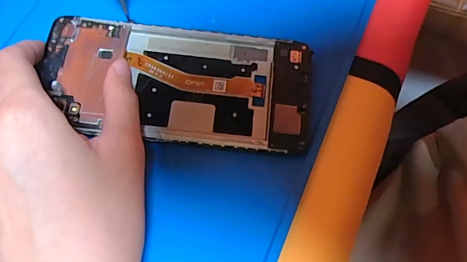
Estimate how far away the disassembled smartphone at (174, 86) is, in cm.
21.1
